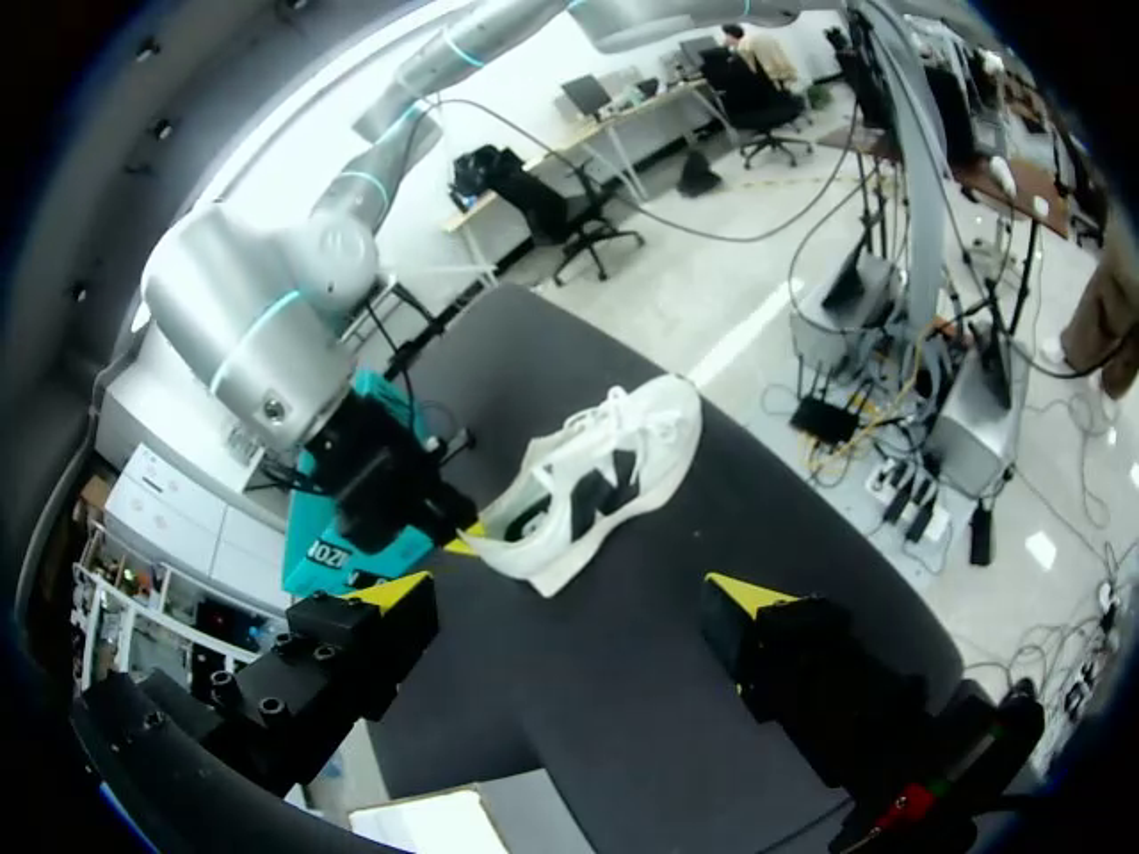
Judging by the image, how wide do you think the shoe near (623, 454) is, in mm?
114 mm.
